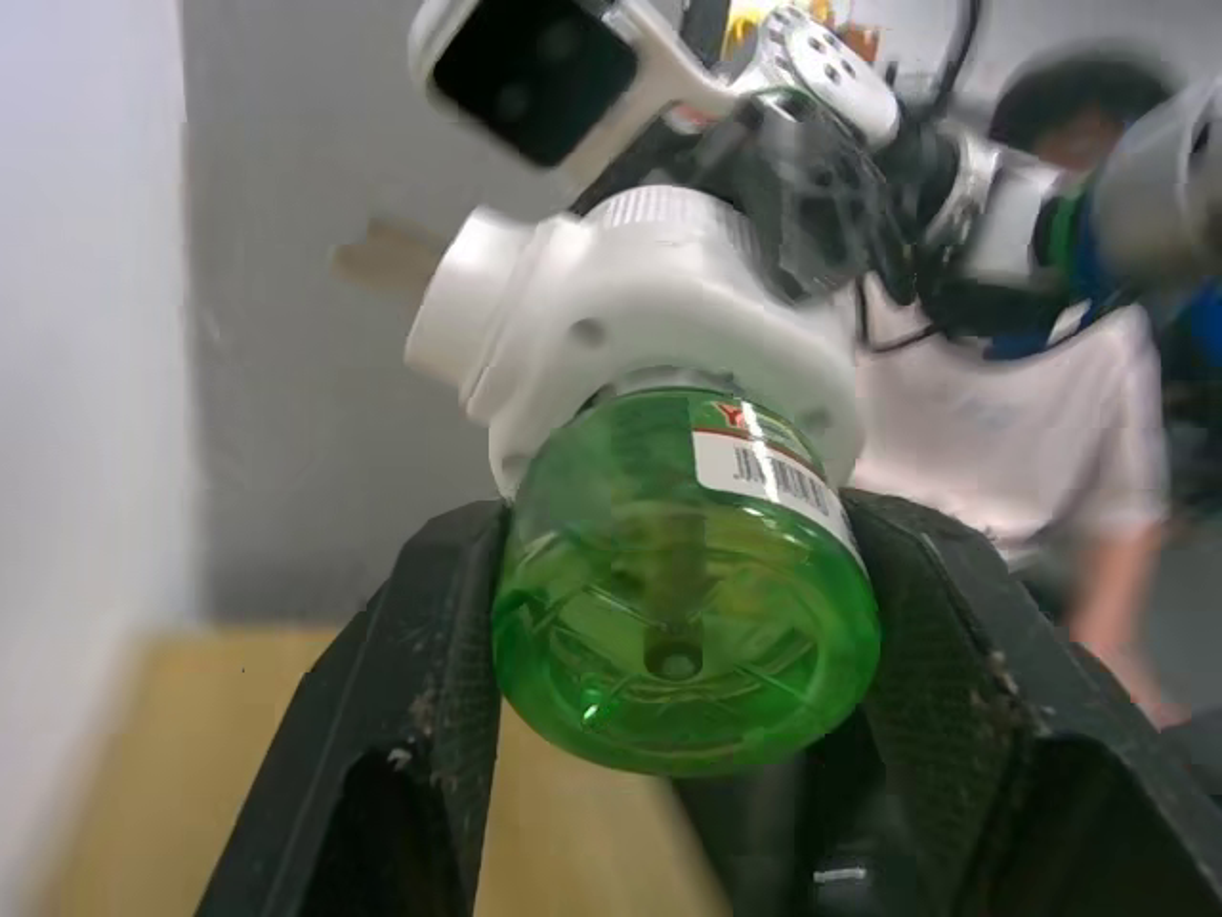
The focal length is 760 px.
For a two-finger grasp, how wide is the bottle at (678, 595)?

3.7 cm

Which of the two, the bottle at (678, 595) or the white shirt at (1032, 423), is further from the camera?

the white shirt

